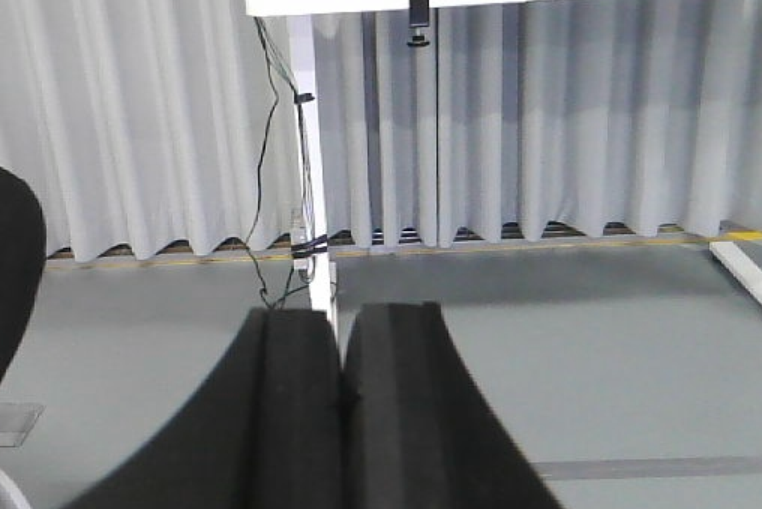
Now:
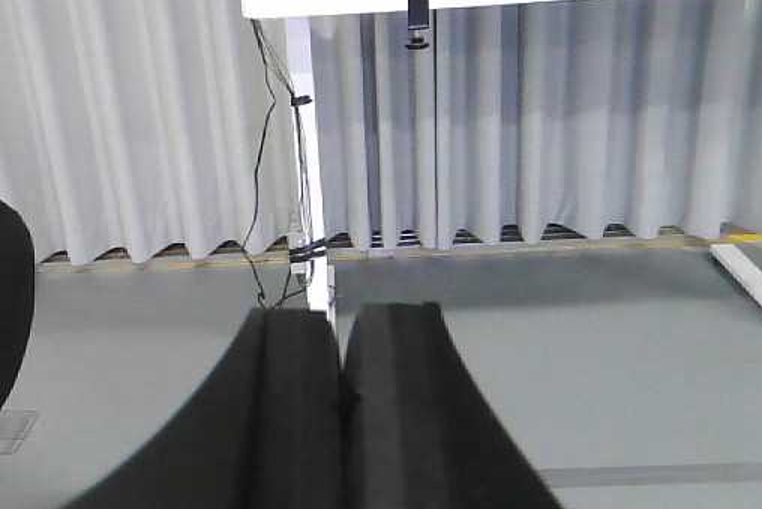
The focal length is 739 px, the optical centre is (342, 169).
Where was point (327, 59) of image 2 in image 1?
[329, 57]
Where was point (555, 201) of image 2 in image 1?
[556, 199]
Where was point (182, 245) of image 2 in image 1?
[185, 242]
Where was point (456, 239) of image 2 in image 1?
[457, 237]
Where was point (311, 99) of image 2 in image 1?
[313, 97]
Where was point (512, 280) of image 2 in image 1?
[512, 277]
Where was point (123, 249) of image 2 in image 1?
[127, 246]
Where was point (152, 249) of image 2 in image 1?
[155, 246]
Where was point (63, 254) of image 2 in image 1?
[67, 250]
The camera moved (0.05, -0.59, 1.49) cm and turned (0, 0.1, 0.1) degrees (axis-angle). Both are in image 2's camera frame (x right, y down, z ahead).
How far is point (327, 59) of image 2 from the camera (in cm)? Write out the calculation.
Same point in image 1: (329, 57)
Lens distortion: small
With the camera's turn undone = (329, 57) rotated by (0, -0.1, -0.1) degrees = (328, 57)
Disparity in y = 57 - 59 = -2 px, too small to triangulate
Depth by eye ≈ 185.0 cm
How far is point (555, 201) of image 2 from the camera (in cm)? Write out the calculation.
Same point in image 1: (556, 199)
Lens distortion: small
With the camera's turn undone = (556, 199) rotated by (0, -0.1, -0.1) degrees = (555, 199)
Disparity in y = 199 - 201 = -2 px, too small to triangulate
Depth by eye ≈ 202.6 cm
